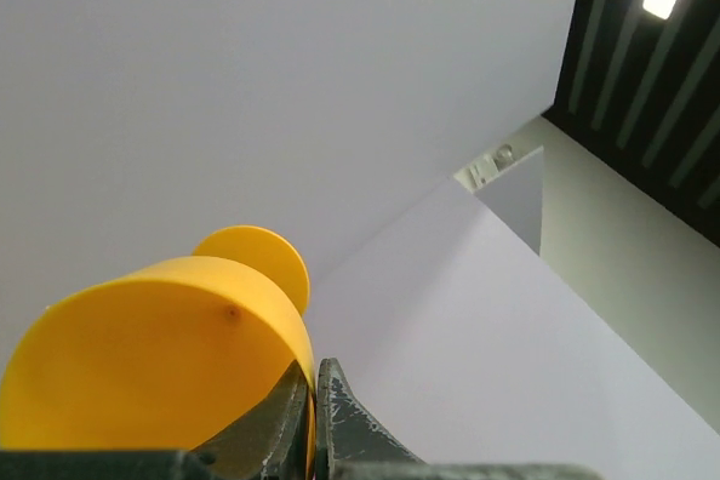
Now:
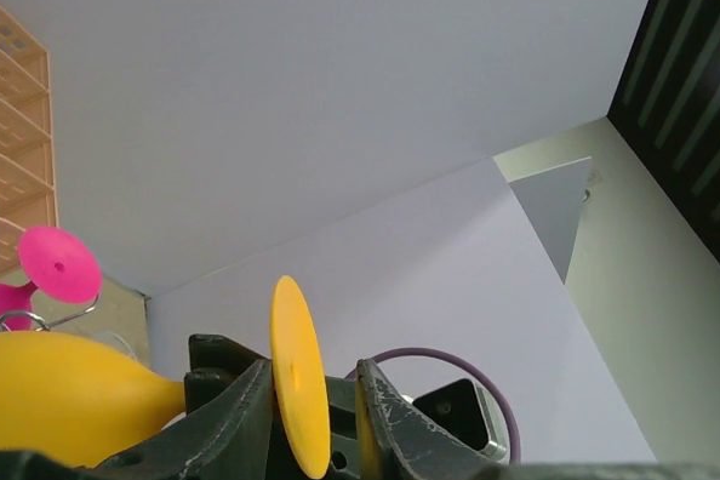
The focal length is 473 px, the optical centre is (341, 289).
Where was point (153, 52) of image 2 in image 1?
[58, 178]
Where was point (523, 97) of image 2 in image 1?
[474, 106]
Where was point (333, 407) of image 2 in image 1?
moved
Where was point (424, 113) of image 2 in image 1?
[380, 151]
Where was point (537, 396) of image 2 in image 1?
[594, 419]
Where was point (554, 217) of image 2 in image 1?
[521, 211]
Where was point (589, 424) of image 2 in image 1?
[659, 433]
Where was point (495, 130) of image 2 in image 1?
[453, 146]
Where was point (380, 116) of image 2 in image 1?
[335, 169]
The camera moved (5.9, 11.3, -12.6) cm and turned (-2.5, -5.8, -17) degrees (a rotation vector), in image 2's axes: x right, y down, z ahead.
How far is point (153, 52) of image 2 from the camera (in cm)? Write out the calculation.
In image 1: (58, 178)
Lens distortion: small
Without the rotation = (58, 178) rotated by (2.5, 5.8, 17) degrees = (161, 94)
Disparity in y = 94 - 52 = 42 px
Pixels from centre = 94 - 289 = -195 px
Depth = (focal length × move down - pixels from centre × move ahead) / disparity = (473 × 11.3 - (-195) × (-12.6)) / 42 = (5344.9 - 2457) / 42 = 2887.9 / 42 = 68.8 cm
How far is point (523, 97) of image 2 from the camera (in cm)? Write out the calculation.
In image 1: (474, 106)
Lens distortion: small
Without the rotation = (474, 106) rotated by (2.5, 5.8, 17) degrees = (584, 131)
Disparity in x = 584 - 523 = 61 px
Pixels from centre = 584 - 341 = 243 px
Depth = (focal length × move right - pixels from centre × move ahead) / disparity = (473 × 5.9 - 243 × (-12.6)) / 61 = (2790.7 - (-3061.8)) / 61 = 5852.5 / 61 = 95.9 cm
